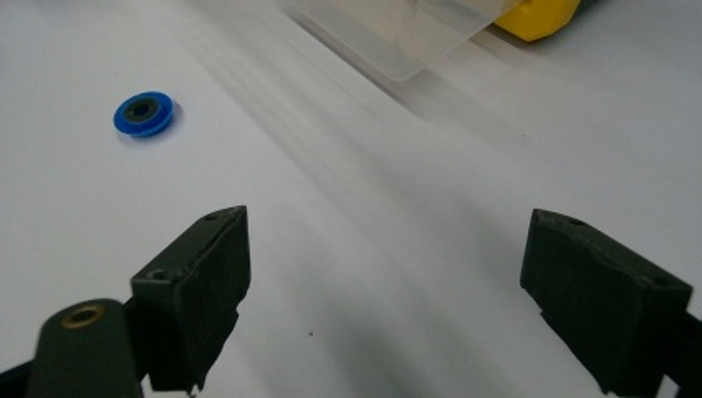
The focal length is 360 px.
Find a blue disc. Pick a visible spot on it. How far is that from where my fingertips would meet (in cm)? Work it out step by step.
Where the fingertips would meet: pixel (378, 226), depth ~ 11.2 cm
Blue disc: pixel (144, 111), depth ~ 18.6 cm
Ahead = object depth - fingertip depth = 18.6 - 11.2 = 7.4 cm
Right of the fingertips ~ -11.6 cm
Down from the fingertips ~ -5.4 cm
Total distance = sqrt(ahead**2 + right**2 + down**2) = sqrt(7.4**2 + (-11.6)**2 + (-5.4)**2) = 14.8 cm
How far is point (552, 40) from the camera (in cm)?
20.9
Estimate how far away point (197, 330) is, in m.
0.06
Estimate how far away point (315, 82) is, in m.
0.20
